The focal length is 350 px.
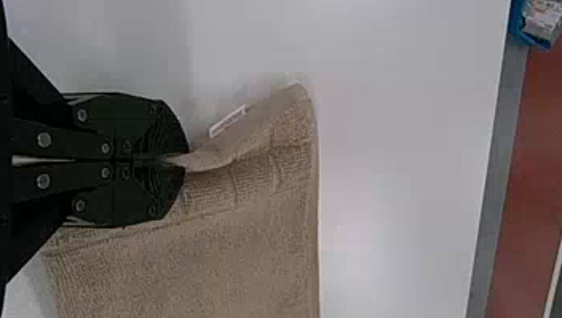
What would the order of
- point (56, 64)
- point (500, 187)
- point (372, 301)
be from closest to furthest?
point (56, 64) < point (372, 301) < point (500, 187)

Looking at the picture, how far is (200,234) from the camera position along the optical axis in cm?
23.1

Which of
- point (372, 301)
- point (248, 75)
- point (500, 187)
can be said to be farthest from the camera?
point (500, 187)

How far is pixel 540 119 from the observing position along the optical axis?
1902 mm

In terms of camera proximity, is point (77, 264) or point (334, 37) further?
point (334, 37)

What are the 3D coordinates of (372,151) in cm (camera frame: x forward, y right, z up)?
(28.5, 7.7, 0.7)

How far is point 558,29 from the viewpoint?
4.921 feet

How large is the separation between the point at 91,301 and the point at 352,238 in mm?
196

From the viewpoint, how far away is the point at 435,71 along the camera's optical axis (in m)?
0.291

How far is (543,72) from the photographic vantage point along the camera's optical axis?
5.911 feet

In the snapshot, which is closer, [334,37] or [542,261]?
[334,37]

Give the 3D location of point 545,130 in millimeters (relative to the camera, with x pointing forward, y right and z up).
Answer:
(1957, 1579, 172)

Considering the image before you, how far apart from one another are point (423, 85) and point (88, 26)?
246 mm

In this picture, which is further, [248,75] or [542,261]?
[542,261]

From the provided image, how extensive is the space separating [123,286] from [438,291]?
0.327 m

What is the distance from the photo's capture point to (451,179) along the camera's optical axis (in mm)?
338

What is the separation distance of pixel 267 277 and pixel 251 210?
63mm

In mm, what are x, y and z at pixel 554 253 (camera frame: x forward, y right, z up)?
(2443, 2052, -708)

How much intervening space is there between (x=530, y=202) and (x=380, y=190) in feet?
7.679

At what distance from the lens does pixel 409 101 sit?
28.7cm

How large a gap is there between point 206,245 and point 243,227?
27 mm

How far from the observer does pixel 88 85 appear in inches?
7.22

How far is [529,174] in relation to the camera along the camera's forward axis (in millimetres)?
1996
